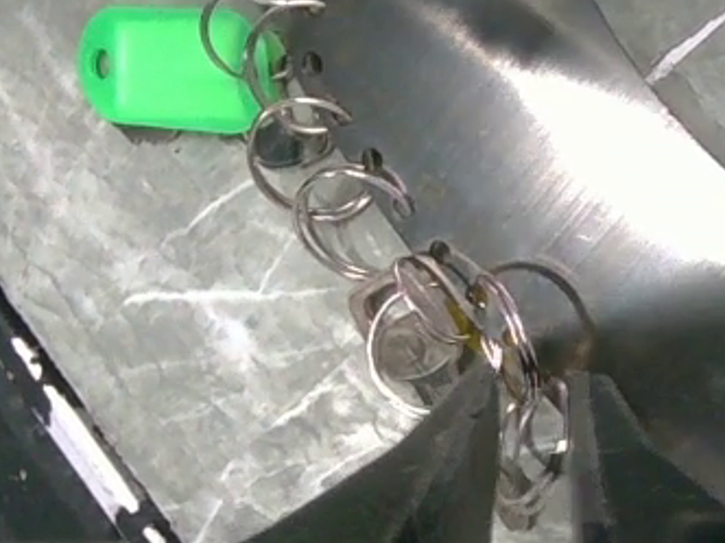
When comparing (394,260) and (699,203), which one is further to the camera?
(394,260)

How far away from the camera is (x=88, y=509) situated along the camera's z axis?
238mm

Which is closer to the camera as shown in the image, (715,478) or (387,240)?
(715,478)

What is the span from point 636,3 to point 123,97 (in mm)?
102

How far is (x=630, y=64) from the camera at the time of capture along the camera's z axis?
13.6 cm

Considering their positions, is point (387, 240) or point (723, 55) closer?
point (723, 55)

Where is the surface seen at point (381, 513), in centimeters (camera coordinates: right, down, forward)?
(0.2, 2.2, 8.9)

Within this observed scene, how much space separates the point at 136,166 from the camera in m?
0.20

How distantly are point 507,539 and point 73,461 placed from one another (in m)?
0.11

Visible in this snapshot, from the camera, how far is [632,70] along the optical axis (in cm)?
13.6

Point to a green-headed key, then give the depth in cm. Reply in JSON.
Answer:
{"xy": [164, 73], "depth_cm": 18.8}

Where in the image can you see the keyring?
(721,192)

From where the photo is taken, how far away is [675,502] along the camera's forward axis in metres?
0.09

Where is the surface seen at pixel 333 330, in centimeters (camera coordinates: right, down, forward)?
(-0.5, 1.1, 18.5)

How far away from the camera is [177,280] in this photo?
0.20 metres

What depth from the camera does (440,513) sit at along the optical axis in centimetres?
8.8

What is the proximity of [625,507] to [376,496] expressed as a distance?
0.02 meters

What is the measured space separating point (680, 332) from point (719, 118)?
0.03 meters

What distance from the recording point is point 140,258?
0.21m
